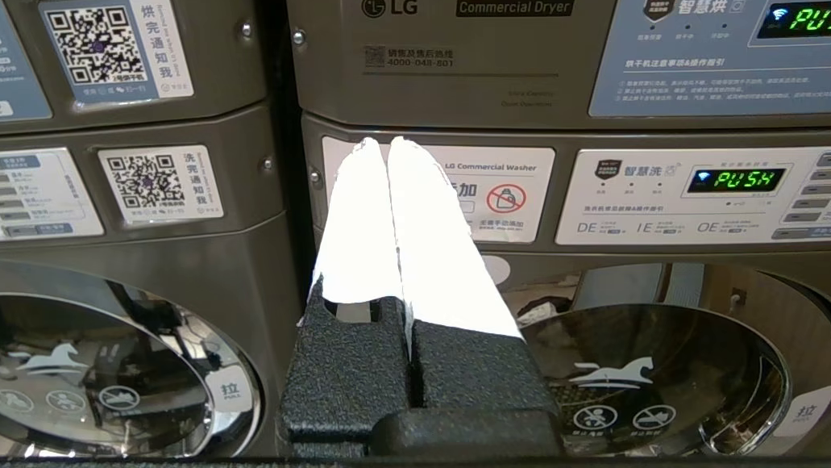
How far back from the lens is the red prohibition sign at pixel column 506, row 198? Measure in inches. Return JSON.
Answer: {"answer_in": 18.5}
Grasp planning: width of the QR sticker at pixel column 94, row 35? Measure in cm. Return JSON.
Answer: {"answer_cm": 6.3}
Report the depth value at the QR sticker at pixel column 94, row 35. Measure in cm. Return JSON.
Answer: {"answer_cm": 40.8}
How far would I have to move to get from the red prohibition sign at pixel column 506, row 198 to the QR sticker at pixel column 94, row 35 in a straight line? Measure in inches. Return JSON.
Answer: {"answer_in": 14.5}
